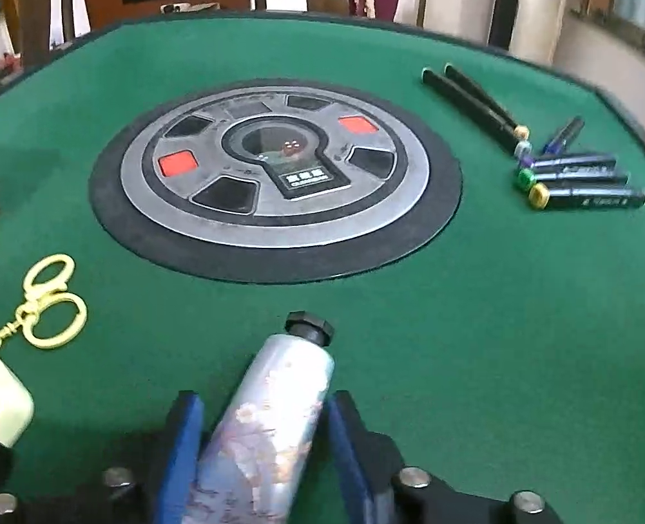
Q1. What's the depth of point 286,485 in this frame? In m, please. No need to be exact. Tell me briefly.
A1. Relative to the camera, point 286,485 sits at a depth of 0.09 m.

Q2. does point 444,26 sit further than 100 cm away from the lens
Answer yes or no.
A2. Yes

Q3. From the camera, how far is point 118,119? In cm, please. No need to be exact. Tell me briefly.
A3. The depth of point 118,119 is 27 cm.

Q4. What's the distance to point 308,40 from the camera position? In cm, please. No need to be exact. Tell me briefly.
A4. From where the picture was taken, point 308,40 is about 43 cm away.

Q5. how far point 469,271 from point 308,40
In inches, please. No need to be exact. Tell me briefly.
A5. The actual distance between point 469,271 and point 308,40 is close to 15 in.

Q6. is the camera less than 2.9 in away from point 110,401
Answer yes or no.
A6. No

